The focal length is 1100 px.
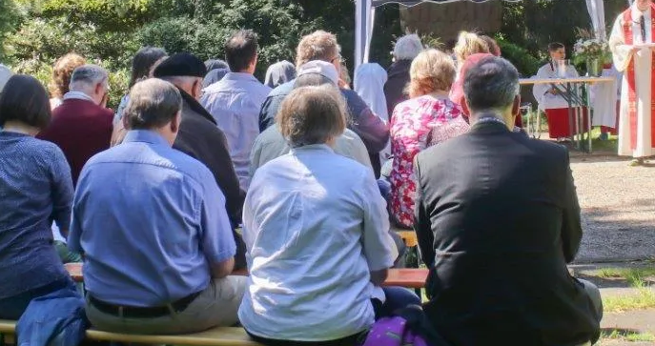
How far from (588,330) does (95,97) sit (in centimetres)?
310

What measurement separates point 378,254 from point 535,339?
1.98ft

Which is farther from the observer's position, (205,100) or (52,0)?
(52,0)

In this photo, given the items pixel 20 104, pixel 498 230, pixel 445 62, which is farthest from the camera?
pixel 445 62

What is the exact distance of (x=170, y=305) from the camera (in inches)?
156

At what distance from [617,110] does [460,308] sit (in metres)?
11.5

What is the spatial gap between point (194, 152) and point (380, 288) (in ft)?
4.13

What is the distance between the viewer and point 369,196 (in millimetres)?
3772

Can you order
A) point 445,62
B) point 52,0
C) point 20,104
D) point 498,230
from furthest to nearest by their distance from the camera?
point 52,0, point 445,62, point 20,104, point 498,230

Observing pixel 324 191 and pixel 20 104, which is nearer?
pixel 324 191

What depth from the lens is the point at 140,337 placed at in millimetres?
4007

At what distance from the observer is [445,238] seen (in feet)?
12.0

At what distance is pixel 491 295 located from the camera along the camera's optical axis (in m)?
3.60

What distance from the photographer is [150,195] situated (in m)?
3.91

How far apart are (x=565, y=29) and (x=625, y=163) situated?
8.93 metres

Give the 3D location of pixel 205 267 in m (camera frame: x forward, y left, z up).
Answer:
(4.08, 0.45, -0.35)

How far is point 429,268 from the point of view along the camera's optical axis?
390cm

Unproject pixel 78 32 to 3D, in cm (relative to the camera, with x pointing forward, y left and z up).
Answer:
(2078, 475, 267)

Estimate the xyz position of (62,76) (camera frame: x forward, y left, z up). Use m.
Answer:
(6.53, 1.59, 0.58)

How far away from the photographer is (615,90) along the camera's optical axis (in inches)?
575

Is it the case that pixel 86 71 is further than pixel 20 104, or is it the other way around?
pixel 86 71

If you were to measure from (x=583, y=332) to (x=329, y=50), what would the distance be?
311 centimetres

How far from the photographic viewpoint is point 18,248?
4386mm
